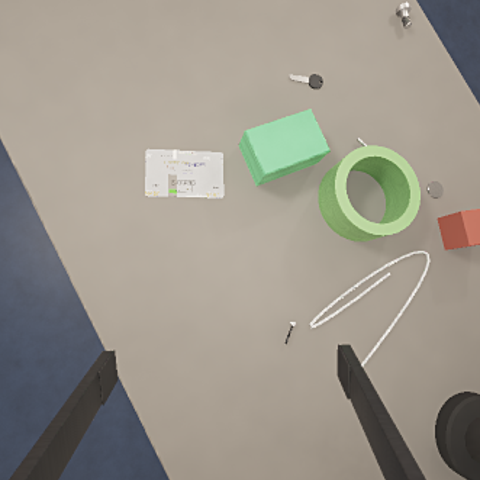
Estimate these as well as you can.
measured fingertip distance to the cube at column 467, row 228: 369 mm
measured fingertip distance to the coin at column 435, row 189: 405 mm
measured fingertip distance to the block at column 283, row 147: 273 mm
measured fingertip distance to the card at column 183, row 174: 278 mm
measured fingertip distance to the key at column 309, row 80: 391 mm
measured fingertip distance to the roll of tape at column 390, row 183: 343 mm
